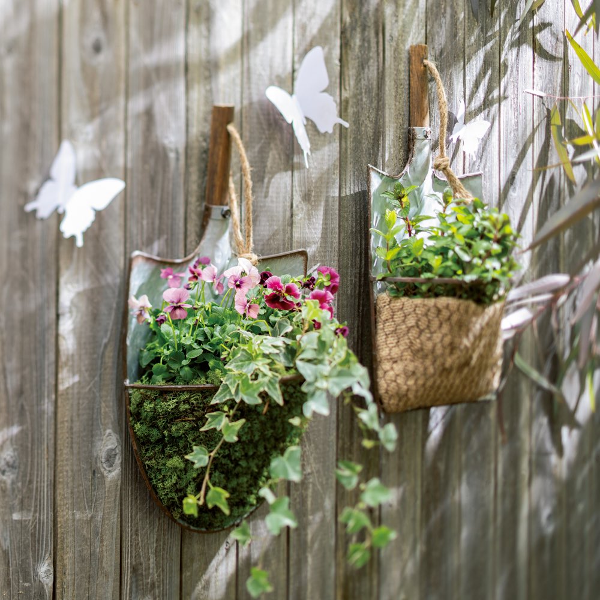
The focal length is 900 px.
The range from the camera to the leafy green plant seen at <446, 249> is 1.28 m.
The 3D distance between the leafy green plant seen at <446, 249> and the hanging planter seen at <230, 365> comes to 0.36 m.
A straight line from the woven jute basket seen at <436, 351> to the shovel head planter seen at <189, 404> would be 0.35 m long.
